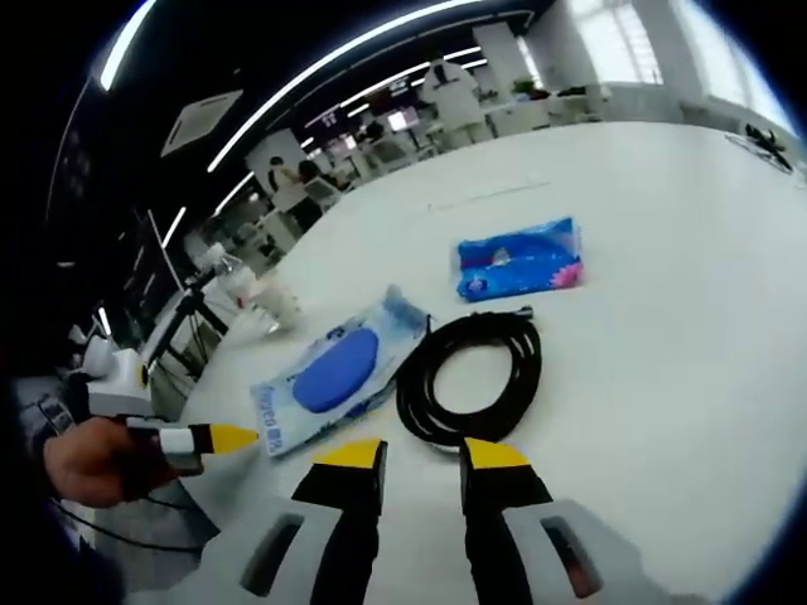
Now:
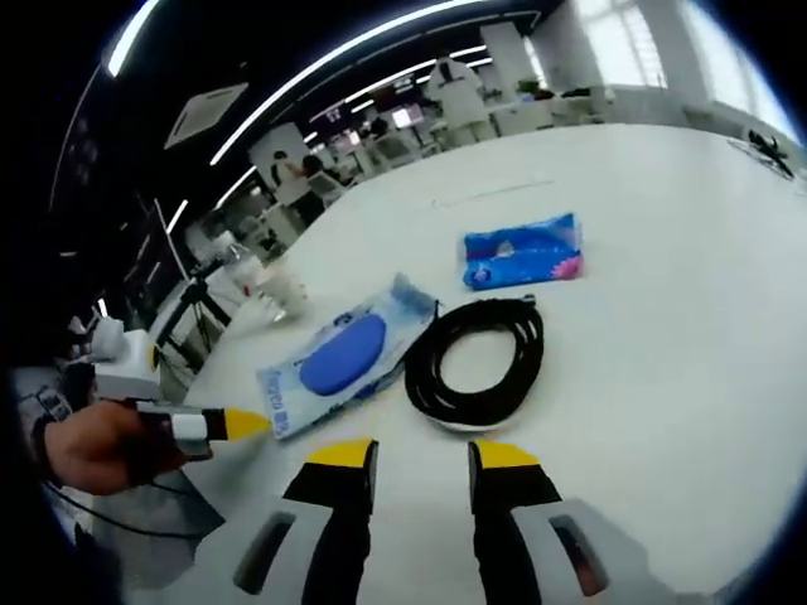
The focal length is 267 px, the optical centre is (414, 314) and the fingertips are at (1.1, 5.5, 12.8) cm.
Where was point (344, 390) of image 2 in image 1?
[337, 408]
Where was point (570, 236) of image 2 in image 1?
[569, 241]
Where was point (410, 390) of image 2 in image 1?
[402, 409]
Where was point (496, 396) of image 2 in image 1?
[491, 416]
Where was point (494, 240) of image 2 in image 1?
[490, 247]
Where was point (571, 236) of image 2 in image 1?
[570, 241]
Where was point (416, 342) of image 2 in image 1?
[408, 358]
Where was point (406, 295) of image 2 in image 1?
[398, 308]
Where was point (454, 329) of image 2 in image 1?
[448, 344]
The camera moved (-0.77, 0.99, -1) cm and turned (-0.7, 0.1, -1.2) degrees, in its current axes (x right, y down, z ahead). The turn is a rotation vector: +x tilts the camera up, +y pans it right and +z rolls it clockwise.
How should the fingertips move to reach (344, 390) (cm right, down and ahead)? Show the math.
Match in image 1: (337, 408)
Lens distortion: too large to triangulate
Estimated depth ≈ 23.5 cm
Right of the camera ≈ -6.5 cm
Down from the camera ≈ 7.1 cm
Offset = (right, down, depth) − fingertips = (-6.5, 7.1, 23.5) − (1.1, 5.5, 12.8) = (-7.6, 1.6, 10.7) cm
Between the fingers? no
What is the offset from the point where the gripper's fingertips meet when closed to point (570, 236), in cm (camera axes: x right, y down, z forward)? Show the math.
Match in image 1: (569, 241)
Lens distortion: too large to triangulate
Estimated depth ≈ 23.4 cm
Right of the camera ≈ 16.1 cm
Down from the camera ≈ -8.1 cm
Offset = (right, down, depth) − fingertips = (16.1, -8.1, 23.4) − (1.1, 5.5, 12.8) = (15.0, -13.6, 10.6) cm
Between the fingers? no
